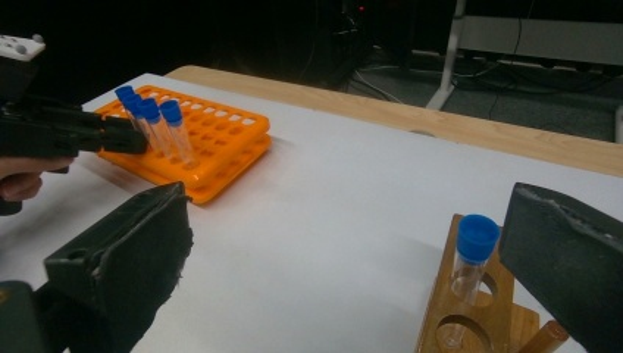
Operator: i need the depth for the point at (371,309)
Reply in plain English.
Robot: Its depth is about 0.241 m.
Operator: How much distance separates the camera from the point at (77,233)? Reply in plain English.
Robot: It's 0.329 m away.
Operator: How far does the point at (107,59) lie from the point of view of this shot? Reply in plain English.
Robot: The depth is 1.143 m.
